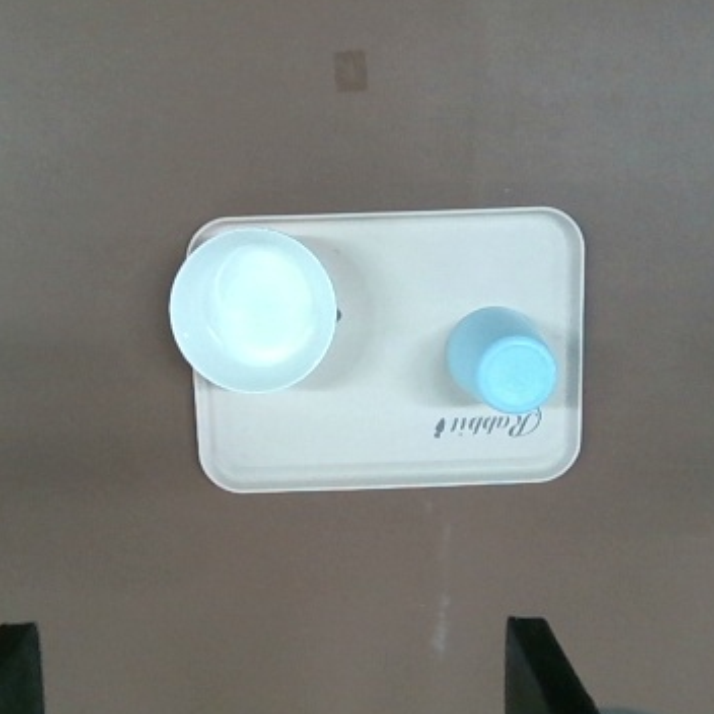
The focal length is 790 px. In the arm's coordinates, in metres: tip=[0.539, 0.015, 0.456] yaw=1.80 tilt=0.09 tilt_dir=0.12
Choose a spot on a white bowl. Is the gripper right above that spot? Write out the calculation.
White bowl: pixel (254, 311)
Where the gripper would land: (319, 317)
Gap right in the image ≈ -0.050 m
Gap up in the image ≈ 0.003 m
Image right, in the arm's axes = (cos(yaw), sin(yaw)) = (cos(1.80), sin(1.80)) = (-0.227, 0.974)
Image up, in the arm's axes = (-sin(yaw), cos(yaw)) = (-0.974, -0.227)
Move = gap right × image right + gap up × image up = -0.050 × (-0.227, 0.974) + 0.003 × (-0.974, -0.227) = (0.008, -0.049) m
New position = tip + move = (0.539, 0.015) + (0.008, -0.049) = (0.547, -0.034) m
Length of the move = √(0.008² + (-0.049)²) = 0.050 m
Lined up (within 0.02 m)? 0.050 ≥ 0.02, so no
